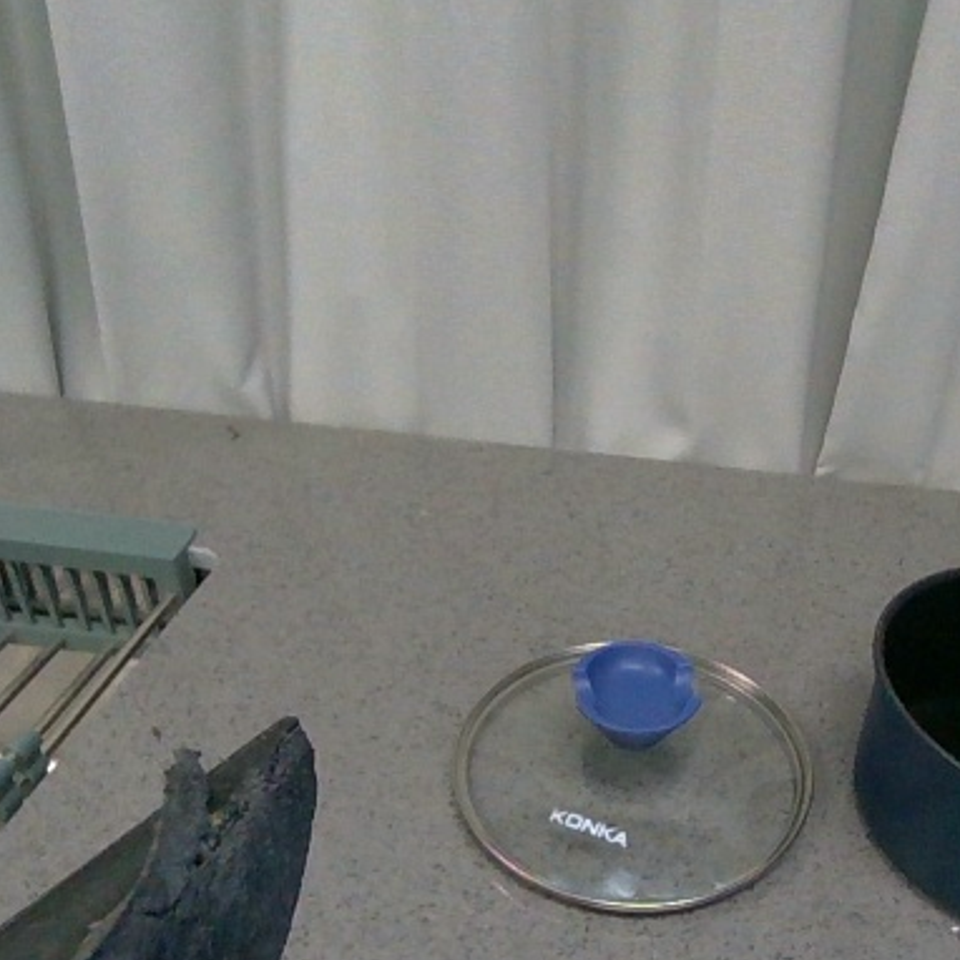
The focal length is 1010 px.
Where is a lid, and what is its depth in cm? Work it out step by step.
Pixel: (642, 823)
Endpoints: (456, 779), (810, 779)
Apparent size = 810 − 456 = 354 px
Actual size ≈ 16.7 cm
Depth = focal length × actual size / apparent size = 1010 × 16.7 / 354 = 47.6 cm
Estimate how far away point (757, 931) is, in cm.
40.9
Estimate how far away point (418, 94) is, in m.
0.62
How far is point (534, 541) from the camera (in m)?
0.65
